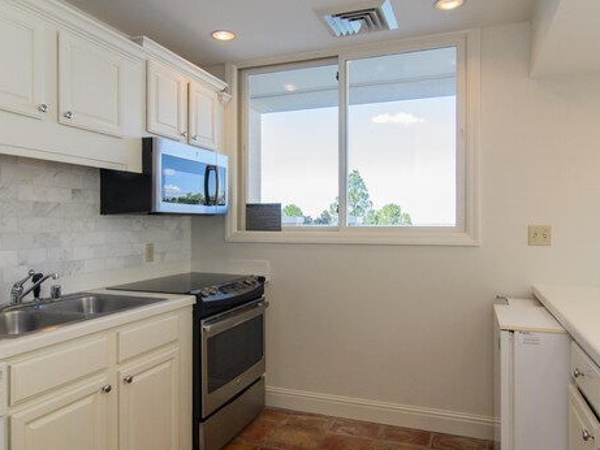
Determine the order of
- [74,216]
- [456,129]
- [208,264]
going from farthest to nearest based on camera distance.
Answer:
[208,264]
[456,129]
[74,216]

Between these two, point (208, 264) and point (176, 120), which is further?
point (208, 264)

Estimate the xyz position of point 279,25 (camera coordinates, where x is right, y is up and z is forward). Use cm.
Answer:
(-12, 116, 265)

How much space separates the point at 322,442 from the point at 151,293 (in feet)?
4.38

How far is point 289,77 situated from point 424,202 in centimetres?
132

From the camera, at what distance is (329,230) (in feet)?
10.3

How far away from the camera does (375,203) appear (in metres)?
3.04

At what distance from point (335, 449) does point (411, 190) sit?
1.64 metres

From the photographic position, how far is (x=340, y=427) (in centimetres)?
291

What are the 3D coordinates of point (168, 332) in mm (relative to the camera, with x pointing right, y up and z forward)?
(-637, -520, 2207)

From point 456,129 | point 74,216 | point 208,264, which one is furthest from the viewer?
point 208,264

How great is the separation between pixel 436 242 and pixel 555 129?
35.9 inches

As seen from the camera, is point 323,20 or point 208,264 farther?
point 208,264

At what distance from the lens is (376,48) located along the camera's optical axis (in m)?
2.96

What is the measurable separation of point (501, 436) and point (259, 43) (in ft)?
8.34

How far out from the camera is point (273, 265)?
320 cm

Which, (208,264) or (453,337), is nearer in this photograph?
(453,337)

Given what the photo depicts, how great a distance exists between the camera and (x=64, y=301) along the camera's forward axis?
220 centimetres

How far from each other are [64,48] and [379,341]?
238cm

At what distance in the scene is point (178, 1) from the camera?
2348 millimetres

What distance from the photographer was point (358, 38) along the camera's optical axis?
9.39 feet

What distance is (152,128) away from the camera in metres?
2.46

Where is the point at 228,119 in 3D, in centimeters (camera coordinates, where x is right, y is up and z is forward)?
(-52, 77, 329)
